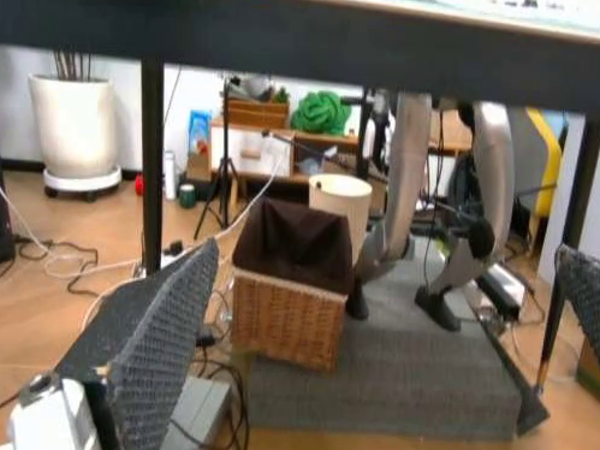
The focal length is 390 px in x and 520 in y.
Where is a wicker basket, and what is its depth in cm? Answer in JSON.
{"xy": [290, 321], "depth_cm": 104.6}
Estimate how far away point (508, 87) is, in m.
0.280
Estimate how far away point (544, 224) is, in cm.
224.8
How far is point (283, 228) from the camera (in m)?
1.368
